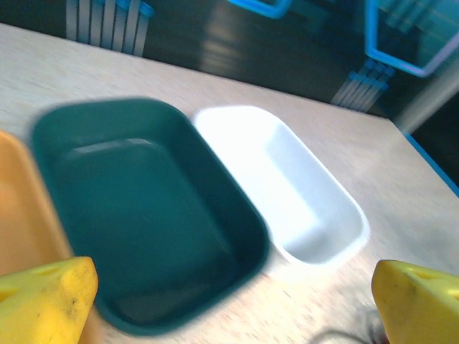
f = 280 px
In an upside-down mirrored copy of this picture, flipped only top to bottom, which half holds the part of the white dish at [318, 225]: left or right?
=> right
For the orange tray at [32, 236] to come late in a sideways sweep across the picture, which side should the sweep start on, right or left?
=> right
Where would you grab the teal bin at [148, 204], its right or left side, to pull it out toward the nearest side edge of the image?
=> left
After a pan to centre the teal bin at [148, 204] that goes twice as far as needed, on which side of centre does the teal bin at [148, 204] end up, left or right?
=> right
